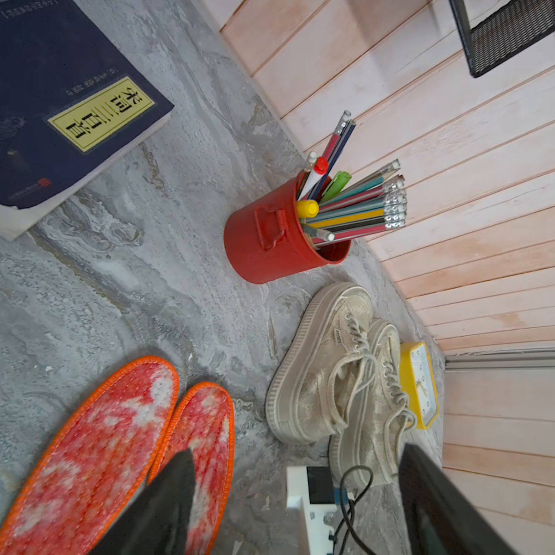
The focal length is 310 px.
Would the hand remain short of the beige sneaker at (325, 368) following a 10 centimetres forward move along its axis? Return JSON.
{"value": true}
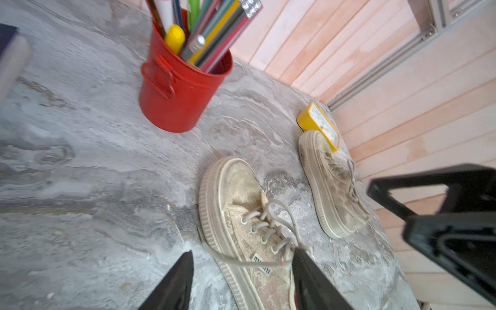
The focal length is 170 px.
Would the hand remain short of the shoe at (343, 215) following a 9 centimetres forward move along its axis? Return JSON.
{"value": true}
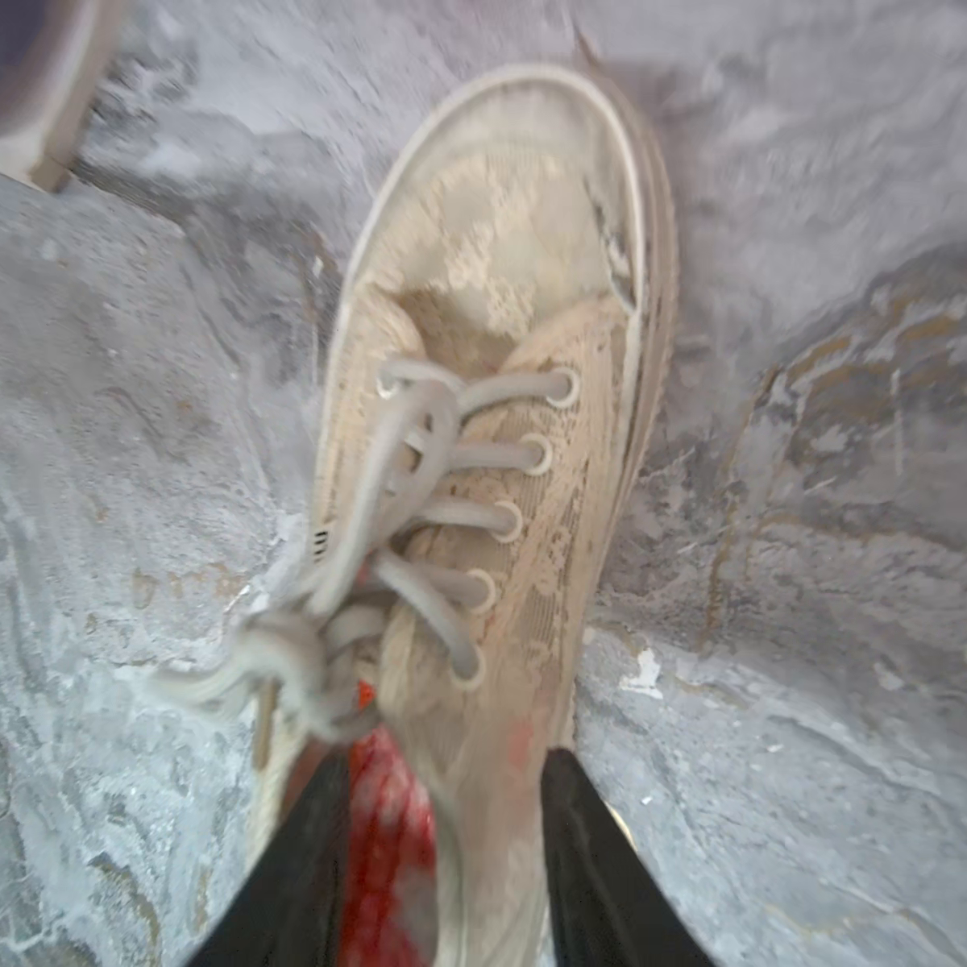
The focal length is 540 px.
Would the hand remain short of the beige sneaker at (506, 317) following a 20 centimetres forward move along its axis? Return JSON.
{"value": false}
